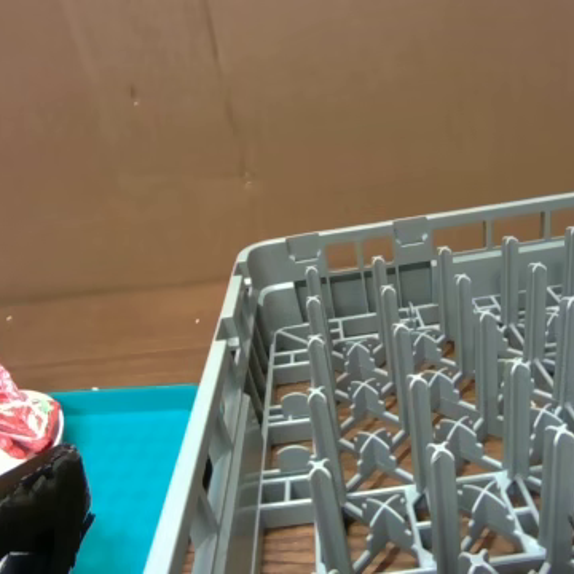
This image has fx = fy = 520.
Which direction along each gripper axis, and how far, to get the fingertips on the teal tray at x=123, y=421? 170 millimetres left; 204 millimetres down; 262 millimetres forward
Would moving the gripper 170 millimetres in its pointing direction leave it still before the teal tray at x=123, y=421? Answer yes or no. yes
